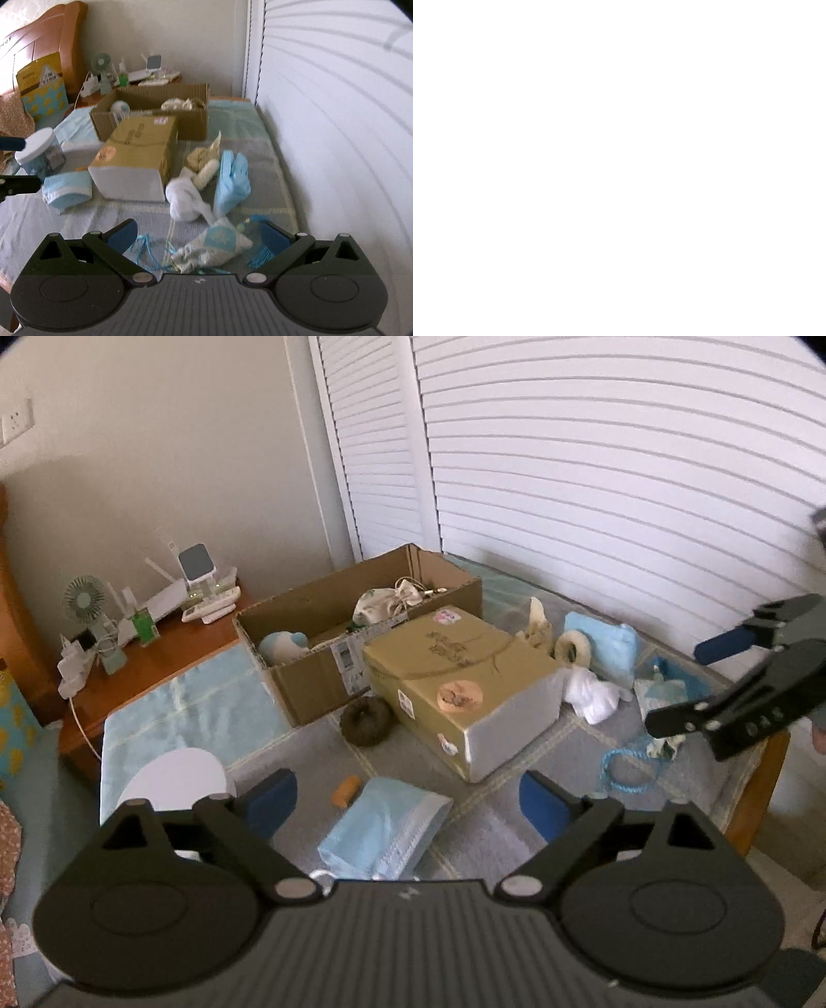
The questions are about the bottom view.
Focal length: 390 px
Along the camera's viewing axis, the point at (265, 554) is 37.3 inches out.
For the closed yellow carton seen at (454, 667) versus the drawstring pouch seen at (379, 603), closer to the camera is the closed yellow carton.
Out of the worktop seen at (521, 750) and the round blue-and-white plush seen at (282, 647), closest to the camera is the worktop.
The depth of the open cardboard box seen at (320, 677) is 12.5 inches.
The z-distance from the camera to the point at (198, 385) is 23.9 inches.
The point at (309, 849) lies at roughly 9.5 inches from the camera.
